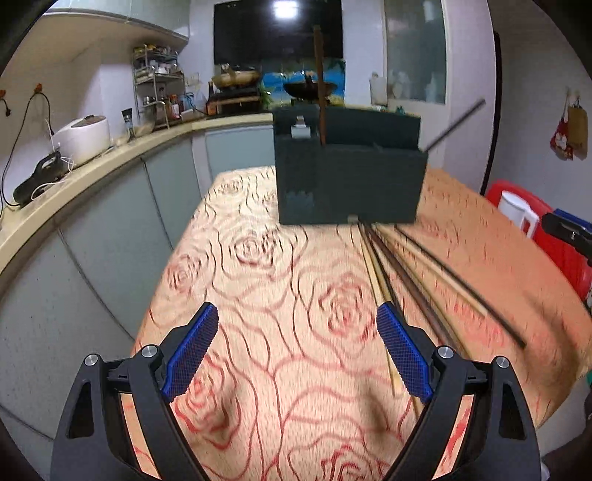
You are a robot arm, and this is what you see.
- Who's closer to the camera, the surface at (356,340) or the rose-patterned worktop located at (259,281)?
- It looks like the surface at (356,340) is nearer.
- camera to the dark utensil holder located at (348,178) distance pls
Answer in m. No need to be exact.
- The dark utensil holder located at (348,178) sits about 0.28 m away.
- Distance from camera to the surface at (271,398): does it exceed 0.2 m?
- No
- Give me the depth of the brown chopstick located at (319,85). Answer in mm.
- Roughly 190 mm from the viewpoint.
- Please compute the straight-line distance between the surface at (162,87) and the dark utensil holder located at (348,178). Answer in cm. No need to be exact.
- Approximately 143 cm.
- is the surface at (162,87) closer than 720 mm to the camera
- No
